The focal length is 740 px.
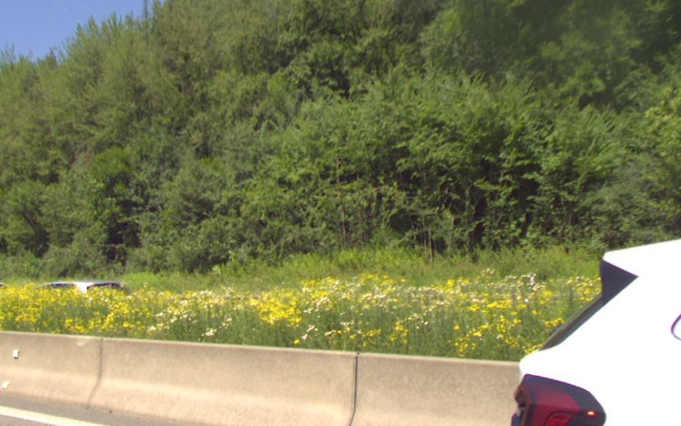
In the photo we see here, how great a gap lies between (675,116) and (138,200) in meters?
32.5

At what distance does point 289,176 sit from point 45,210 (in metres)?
28.1

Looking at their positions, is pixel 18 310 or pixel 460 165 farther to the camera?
pixel 460 165

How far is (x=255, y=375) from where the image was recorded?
6.93m

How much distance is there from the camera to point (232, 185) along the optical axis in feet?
138

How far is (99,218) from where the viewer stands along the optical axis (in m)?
53.5

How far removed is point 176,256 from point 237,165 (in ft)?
20.7

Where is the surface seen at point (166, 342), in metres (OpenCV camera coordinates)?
(-1.96, 1.42, 8.08)

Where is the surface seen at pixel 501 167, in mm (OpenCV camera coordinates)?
(7033, -1910, 34548)

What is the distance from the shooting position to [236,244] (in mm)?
41835

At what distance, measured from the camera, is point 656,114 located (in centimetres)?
3403

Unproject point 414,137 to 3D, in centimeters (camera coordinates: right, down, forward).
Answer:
(346, -351, 3690)

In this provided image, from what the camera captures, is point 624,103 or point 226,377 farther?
point 624,103

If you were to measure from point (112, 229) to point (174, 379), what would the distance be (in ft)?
151

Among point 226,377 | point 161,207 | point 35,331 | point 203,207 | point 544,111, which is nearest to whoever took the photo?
point 226,377

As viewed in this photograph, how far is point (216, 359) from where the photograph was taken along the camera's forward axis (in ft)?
23.8

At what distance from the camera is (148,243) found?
157ft

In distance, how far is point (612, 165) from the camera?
32414 mm

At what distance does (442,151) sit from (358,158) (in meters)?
3.98

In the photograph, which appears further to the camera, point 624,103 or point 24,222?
point 24,222

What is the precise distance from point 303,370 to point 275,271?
33304 millimetres

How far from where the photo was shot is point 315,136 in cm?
3996

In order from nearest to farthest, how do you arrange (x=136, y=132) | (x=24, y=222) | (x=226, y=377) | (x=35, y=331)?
(x=226, y=377) < (x=35, y=331) < (x=136, y=132) < (x=24, y=222)
